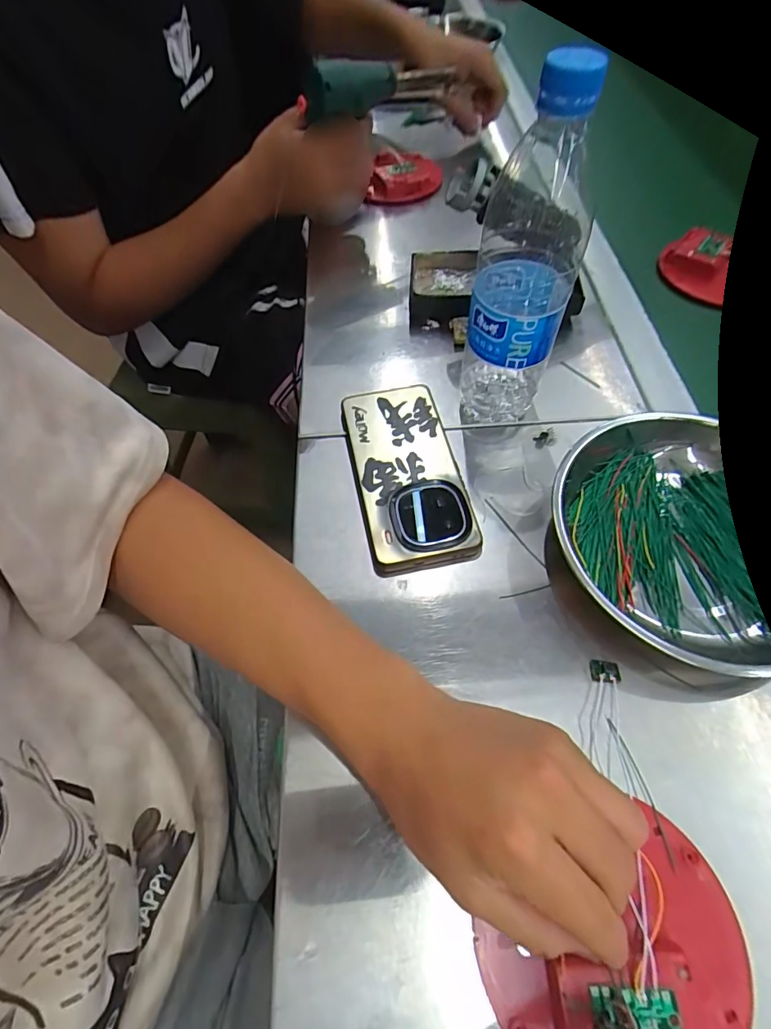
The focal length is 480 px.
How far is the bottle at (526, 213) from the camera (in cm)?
32.2
